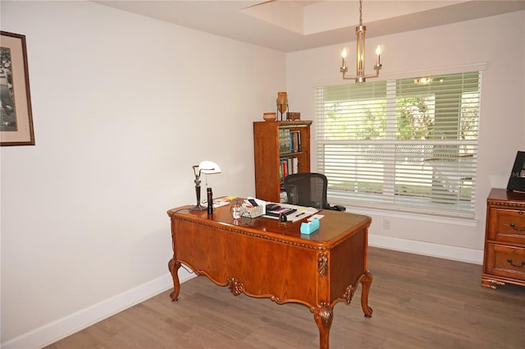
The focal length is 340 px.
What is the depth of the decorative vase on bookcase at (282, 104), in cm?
443.8
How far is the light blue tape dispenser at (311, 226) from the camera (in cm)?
229.5
